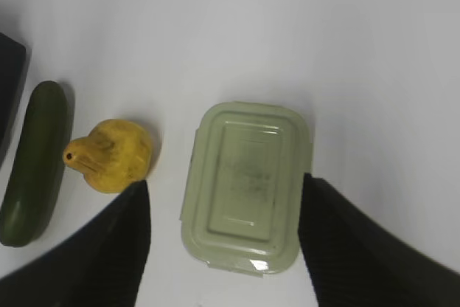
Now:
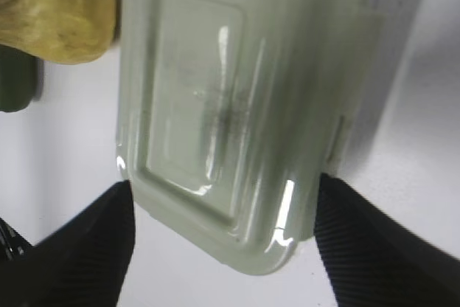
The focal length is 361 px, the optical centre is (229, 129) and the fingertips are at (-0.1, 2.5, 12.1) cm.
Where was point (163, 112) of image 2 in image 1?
[223, 193]
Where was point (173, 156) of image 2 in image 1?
[230, 216]
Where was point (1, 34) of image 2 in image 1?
[95, 165]
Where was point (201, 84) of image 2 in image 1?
[246, 174]
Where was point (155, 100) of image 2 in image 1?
[218, 187]
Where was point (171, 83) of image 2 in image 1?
[229, 177]
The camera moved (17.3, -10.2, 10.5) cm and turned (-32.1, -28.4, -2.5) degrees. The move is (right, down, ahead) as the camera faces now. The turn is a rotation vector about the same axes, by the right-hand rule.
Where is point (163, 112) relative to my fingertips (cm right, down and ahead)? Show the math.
In image 1: (223, 193)
Lens distortion: small
With the camera's turn undone = (223, 193) rotated by (32.1, 28.4, 2.5) degrees = (430, -23)
Shift in x = 430 - 163 = 267 px
Pixels from centre = 430 - 229 = 201 px
Depth = (focal length · move right - pixels from centre · move ahead) / shift = (361 · 17.3 - 201 · 10.5) / 267 = (6245.3 - 2110.5) / 267 = 4134.8 / 267 = 15.5 cm
Right of the camera = (x - centre x) · depth / focal length = (163 - 229) · 15.5 / 361 = -2.8 cm
Down from the camera = (y - centre y) · depth / focal length = (112 - 129) · 15.5 / 361 = -0.7 cm
Offset = (right, down, depth) - fingertips = (-2.8, -0.7, 15.5) - (-0.1, 2.5, 12.1) = (-2.7, -3.2, 3.4) cm
Between the fingers? no
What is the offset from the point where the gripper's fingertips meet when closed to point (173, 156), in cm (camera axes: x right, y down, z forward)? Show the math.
In image 1: (230, 216)
Lens distortion: small
With the camera's turn undone = (230, 216) rotated by (32.1, 28.4, 2.5) degrees = (434, 5)
Shift in x = 434 - 173 = 261 px
Pixels from centre = 434 - 229 = 205 px
Depth = (focal length · move right - pixels from centre · move ahead) / shift = (361 · 17.3 - 205 · 10.5) / 261 = (6245.3 - 2152.5) / 261 = 4092.8 / 261 = 15.7 cm
Right of the camera = (x - centre x) · depth / focal length = (173 - 229) · 15.7 / 361 = -2.4 cm
Down from the camera = (y - centre y) · depth / focal length = (156 - 129) · 15.7 / 361 = 1.2 cm
Offset = (right, down, depth) - fingertips = (-2.4, 1.2, 15.7) - (-0.1, 2.5, 12.1) = (-2.3, -1.3, 3.6) cm
Between the fingers? no
